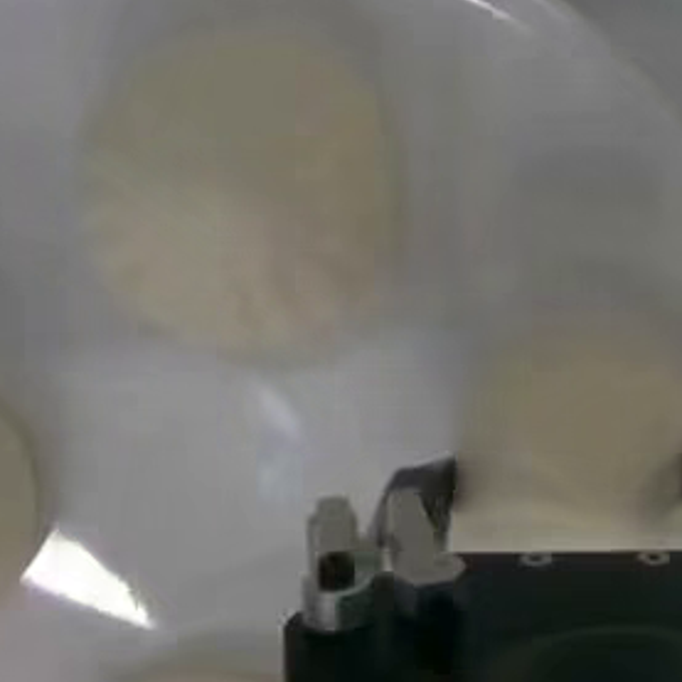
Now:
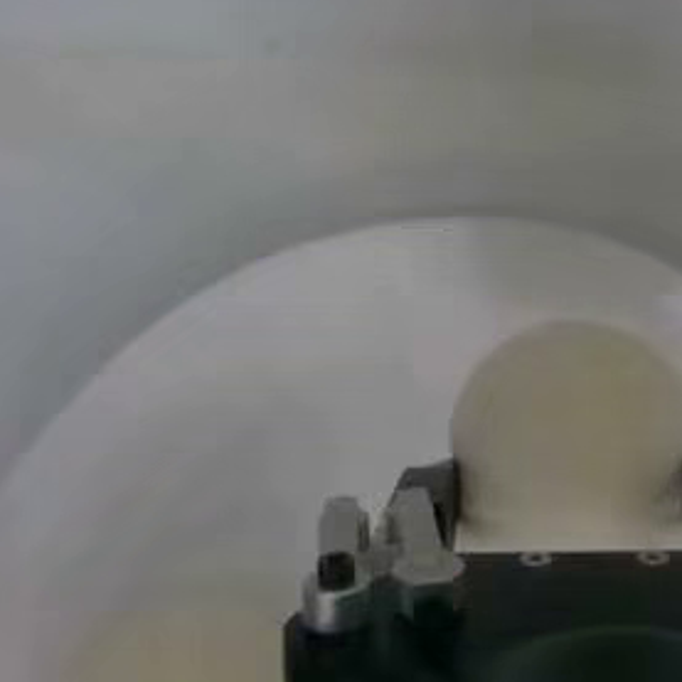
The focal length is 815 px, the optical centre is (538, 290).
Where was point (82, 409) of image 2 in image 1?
out of view
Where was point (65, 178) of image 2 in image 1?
out of view
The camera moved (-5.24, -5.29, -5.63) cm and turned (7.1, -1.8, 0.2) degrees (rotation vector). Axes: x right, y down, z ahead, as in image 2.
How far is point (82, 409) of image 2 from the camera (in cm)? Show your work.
Match in image 1: out of view, so can't triangulate
Depth ≈ 23.8 cm
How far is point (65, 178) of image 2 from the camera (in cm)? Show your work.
Match in image 1: out of view, so can't triangulate
Depth ≈ 26.1 cm
